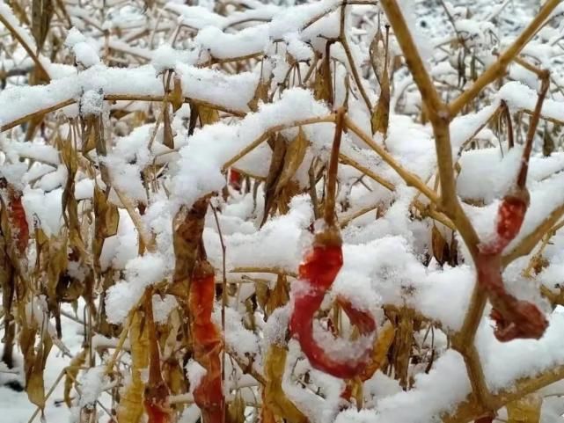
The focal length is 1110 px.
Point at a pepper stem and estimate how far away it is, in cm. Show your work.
Position in the image: (333, 170)
Opposite edges: (328, 226), (340, 107)
Size in the image = √((340 - 328)² + (226 - 107)²) = 120 px
Real size ≈ 4.3 cm
Depth = focal length · real size / size in the image = 1110 · 4.3 / 120 = 39.8 cm
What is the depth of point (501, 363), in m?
0.48
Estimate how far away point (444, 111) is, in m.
0.38
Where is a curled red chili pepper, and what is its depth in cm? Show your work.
Position in the image: (318, 286)
Opposite edges: (329, 373), (337, 112)
Size in the image = √((337 - 329)² + (373 - 112)²) = 261 px
Real size ≈ 9.4 cm
Depth = focal length · real size / size in the image = 1110 · 9.4 / 261 = 40.0 cm
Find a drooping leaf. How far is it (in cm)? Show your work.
Position in the image: (382, 106)
Opposite edges: (379, 133), (386, 66)
Size in the image = √((386 - 379)² + (133 - 66)²) = 67 px
Real size ≈ 3.4 cm
Depth = focal length · real size / size in the image = 1110 · 3.4 / 67 = 56.3 cm
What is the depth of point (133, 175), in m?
0.62
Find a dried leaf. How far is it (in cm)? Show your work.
Position in the image: (187, 244)
Opposite edges: (177, 296), (198, 200)
Size in the image = √((198 - 177)² + (296 - 200)²) = 98 px
Real size ≈ 3.9 cm
Depth = focal length · real size / size in the image = 1110 · 3.9 / 98 = 44.2 cm
